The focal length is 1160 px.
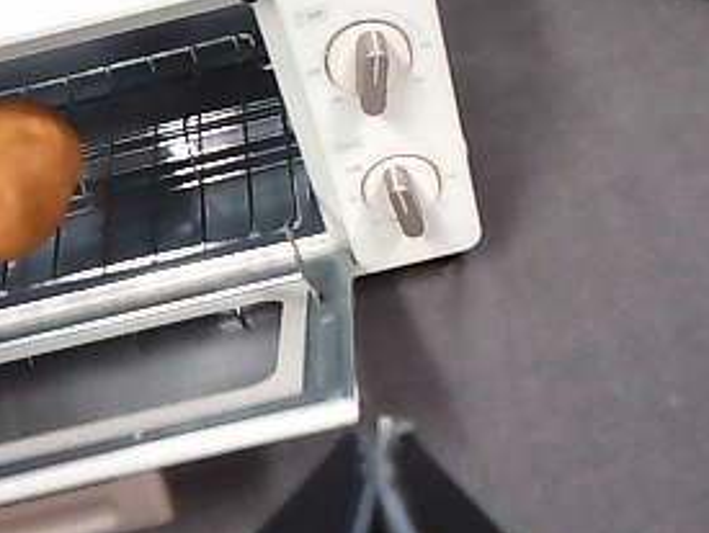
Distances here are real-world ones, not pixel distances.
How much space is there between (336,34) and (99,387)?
0.766 ft

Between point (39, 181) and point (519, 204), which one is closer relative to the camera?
point (39, 181)

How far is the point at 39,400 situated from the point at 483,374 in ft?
0.743

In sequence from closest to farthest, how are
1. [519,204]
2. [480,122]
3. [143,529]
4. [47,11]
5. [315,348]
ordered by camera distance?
[47,11]
[315,348]
[143,529]
[519,204]
[480,122]

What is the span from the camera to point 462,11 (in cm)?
76.6

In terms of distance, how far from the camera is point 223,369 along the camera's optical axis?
1.933 ft

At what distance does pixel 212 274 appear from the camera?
0.572 meters

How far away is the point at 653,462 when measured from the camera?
502mm

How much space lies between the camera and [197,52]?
0.677 m

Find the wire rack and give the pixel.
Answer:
(122, 176)

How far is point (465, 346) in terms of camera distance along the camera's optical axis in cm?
56.9

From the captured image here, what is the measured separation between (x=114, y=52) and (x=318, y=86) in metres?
0.223

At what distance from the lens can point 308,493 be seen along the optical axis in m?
0.111

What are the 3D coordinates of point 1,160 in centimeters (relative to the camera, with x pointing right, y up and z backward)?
(-15.6, 4.7, -51.7)

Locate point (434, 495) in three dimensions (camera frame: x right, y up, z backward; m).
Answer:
(0.008, -0.022, -0.111)

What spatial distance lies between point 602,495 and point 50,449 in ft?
0.748

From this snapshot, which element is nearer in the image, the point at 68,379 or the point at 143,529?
the point at 143,529

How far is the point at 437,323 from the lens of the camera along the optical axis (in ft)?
1.909
